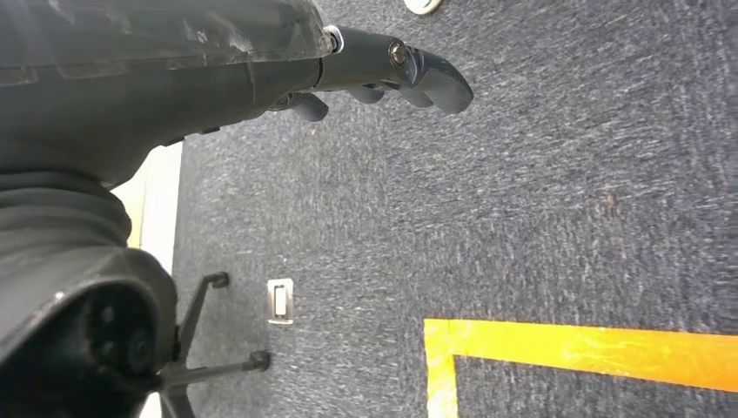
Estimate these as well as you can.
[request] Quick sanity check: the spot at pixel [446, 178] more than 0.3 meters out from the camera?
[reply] yes
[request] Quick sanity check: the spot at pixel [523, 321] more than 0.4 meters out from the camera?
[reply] yes
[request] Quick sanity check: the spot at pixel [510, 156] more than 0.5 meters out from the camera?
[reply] yes
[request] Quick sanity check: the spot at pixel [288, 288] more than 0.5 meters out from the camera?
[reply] yes
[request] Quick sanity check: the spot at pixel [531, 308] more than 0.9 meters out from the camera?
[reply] no
